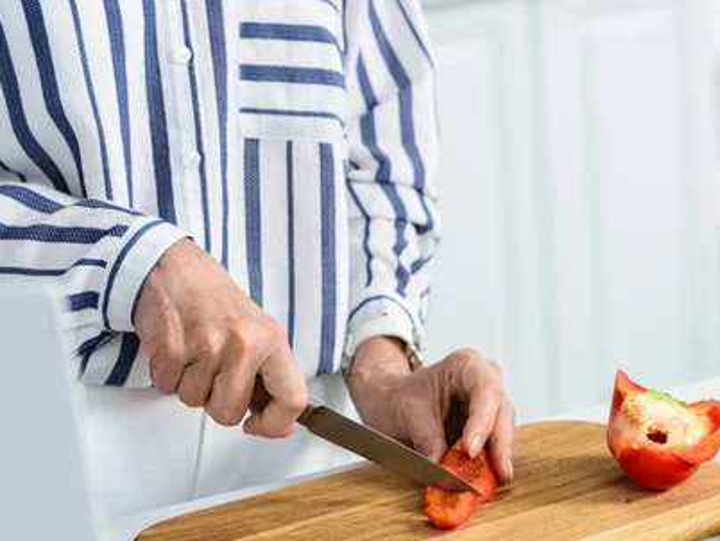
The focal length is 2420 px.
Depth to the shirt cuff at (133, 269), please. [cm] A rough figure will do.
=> Around 164cm
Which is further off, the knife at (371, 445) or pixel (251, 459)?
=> Pixel (251, 459)
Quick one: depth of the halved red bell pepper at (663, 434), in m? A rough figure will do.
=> Around 1.60m
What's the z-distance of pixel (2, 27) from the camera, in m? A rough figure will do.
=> Around 1.72m
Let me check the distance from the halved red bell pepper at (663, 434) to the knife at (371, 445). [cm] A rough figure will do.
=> Around 20cm
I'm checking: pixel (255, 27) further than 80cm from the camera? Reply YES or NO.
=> YES
